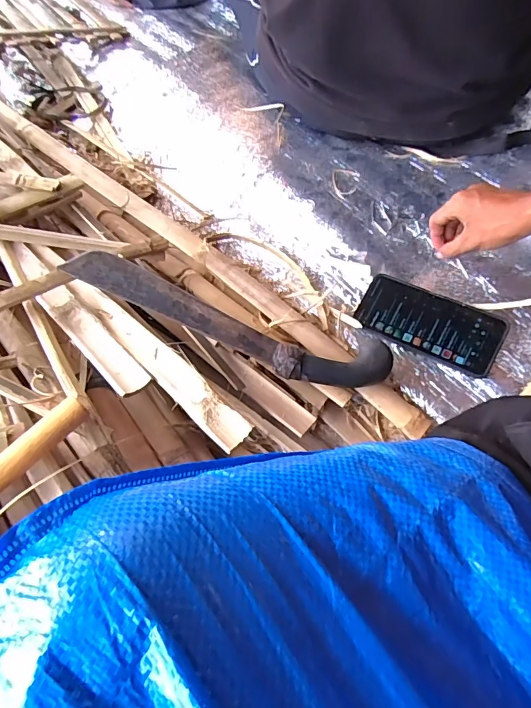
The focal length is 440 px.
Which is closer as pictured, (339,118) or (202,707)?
(202,707)

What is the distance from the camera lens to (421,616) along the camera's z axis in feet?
0.768

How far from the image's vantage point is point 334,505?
25.9 cm

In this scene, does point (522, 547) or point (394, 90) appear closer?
point (522, 547)

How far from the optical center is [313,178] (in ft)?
2.262

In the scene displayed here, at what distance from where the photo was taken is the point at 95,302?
1.631 ft

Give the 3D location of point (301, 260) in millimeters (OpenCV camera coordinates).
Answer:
(51, -134, 634)

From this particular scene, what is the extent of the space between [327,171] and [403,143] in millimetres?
130

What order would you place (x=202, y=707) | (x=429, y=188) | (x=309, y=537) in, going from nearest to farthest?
(x=202, y=707) < (x=309, y=537) < (x=429, y=188)

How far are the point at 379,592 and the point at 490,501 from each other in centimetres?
10.4

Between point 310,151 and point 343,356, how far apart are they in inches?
14.90

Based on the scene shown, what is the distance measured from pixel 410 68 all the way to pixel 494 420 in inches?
18.36

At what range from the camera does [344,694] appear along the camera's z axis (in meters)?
0.193

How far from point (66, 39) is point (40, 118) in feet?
0.632

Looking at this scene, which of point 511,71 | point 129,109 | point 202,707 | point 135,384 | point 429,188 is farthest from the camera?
point 129,109

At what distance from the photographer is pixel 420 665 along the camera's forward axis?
0.709ft

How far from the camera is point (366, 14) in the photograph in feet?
1.790

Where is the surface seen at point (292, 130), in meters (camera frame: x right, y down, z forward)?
(0.045, -0.373, 0.741)

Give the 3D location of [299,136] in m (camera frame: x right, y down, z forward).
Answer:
(0.056, -0.359, 0.733)

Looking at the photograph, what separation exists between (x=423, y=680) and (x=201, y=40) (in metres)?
1.070

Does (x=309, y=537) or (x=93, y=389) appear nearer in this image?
(x=309, y=537)

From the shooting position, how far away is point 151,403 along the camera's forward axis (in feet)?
1.551

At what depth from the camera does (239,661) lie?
0.186 metres
